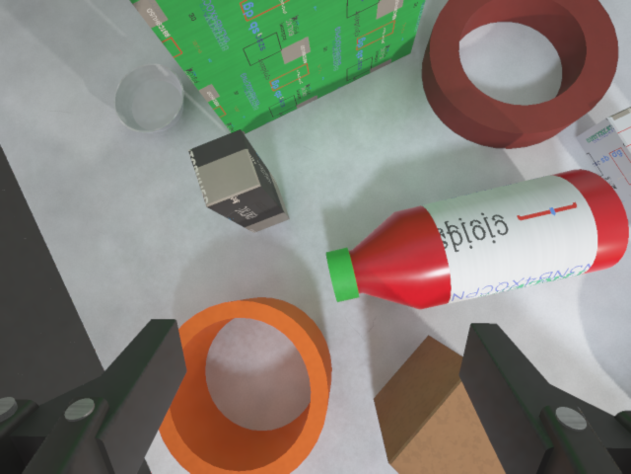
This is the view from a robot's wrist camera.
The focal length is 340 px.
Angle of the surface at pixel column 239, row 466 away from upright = 1 deg
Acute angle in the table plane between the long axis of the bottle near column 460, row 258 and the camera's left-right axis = 13 deg
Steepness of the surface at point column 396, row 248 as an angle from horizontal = 32 deg
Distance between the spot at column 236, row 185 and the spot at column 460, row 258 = 11.4 centimeters
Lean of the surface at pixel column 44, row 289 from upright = 90 deg
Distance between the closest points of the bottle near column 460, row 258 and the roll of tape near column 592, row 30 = 2.8 centimeters
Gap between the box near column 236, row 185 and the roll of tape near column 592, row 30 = 12.0 centimeters
